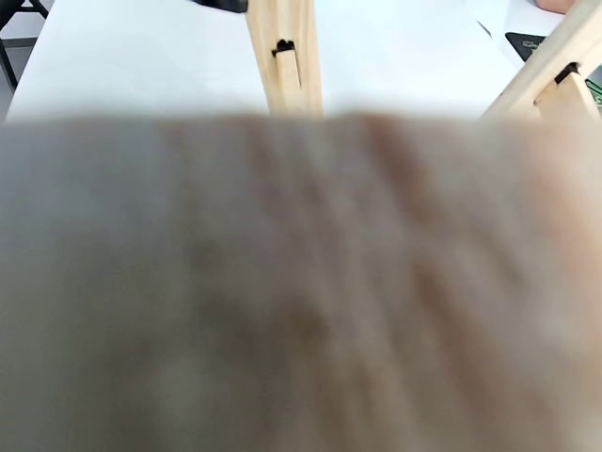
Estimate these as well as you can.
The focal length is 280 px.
The estimated depth of the point at (x=578, y=63) from the camera is 12 cm.
The camera is separated from the point at (x=415, y=40) by 47 cm.
Measured point to point, the point at (x=593, y=417) and the point at (x=542, y=97) are 13 cm apart.
